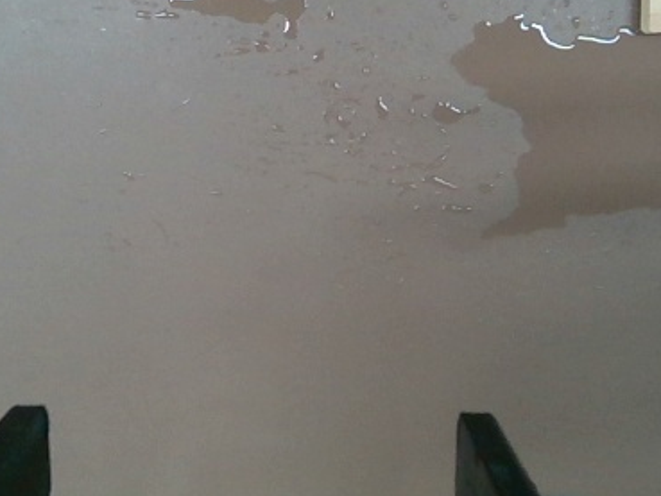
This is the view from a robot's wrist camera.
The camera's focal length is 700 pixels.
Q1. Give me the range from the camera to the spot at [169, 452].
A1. 69.3 centimetres.

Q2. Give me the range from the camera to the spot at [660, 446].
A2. 73.4 centimetres.

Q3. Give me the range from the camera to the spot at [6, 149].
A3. 59.2 centimetres.

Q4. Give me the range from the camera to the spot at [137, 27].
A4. 57.1 centimetres.

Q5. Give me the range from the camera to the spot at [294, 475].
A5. 71.1 centimetres.

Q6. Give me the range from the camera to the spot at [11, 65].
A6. 57.1 centimetres.

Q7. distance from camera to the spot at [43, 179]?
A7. 60.3 centimetres.

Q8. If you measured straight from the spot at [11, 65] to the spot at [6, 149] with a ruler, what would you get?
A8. 7.4 centimetres.

